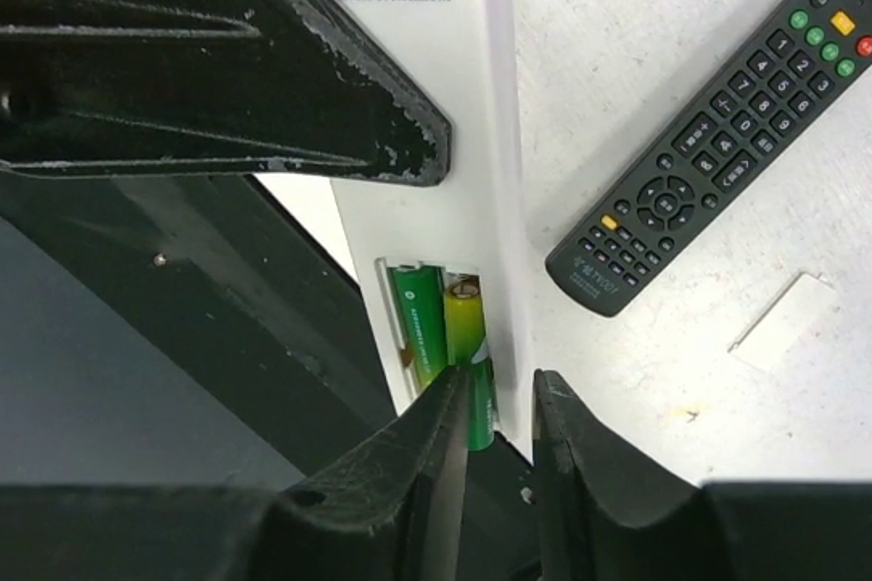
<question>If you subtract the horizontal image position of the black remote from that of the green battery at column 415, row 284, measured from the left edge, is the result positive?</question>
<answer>no</answer>
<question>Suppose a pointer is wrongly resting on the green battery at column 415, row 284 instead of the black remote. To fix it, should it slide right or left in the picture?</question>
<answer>right</answer>
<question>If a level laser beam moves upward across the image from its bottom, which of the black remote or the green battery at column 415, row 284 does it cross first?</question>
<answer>the green battery</answer>
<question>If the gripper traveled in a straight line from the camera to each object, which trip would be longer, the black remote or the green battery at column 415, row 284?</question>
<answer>the black remote</answer>
